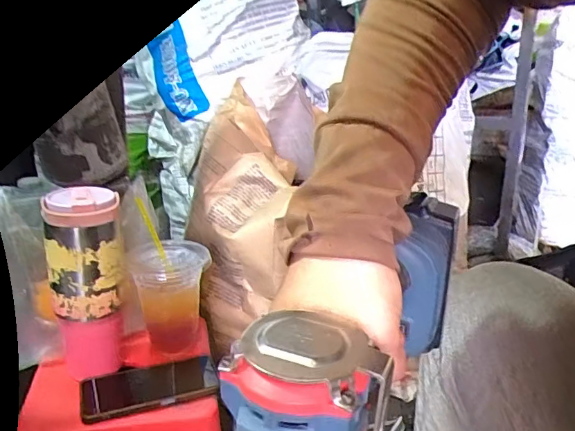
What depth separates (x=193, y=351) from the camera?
27.71 inches

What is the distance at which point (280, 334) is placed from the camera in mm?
209

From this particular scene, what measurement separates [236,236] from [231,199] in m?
0.082

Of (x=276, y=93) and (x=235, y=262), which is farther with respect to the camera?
(x=276, y=93)

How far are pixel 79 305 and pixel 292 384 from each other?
0.477 m

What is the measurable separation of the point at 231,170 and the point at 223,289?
208 mm

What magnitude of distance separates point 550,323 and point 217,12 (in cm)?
83.6

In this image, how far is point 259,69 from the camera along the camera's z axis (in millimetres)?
1057

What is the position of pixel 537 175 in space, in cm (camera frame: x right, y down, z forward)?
(81.3, -12.9, 164.2)

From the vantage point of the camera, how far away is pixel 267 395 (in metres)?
0.186

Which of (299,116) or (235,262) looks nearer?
(235,262)

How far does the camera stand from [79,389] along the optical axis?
610 millimetres

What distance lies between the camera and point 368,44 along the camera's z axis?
28.6 cm

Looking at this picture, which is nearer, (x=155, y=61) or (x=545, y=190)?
(x=155, y=61)

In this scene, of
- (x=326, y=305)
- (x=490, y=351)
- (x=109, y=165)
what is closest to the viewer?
(x=326, y=305)

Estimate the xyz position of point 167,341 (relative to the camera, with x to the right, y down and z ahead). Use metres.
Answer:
(-0.163, 0.171, 0.689)

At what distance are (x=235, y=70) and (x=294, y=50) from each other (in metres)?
0.158

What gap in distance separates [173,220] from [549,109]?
116.3 centimetres

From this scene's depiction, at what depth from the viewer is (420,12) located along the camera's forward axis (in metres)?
0.289

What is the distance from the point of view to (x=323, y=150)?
0.280 metres

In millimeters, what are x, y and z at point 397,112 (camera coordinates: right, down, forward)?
(59, -55, 271)

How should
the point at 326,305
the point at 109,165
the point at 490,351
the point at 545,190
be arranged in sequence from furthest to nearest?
the point at 545,190, the point at 109,165, the point at 490,351, the point at 326,305

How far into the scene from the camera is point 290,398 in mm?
184
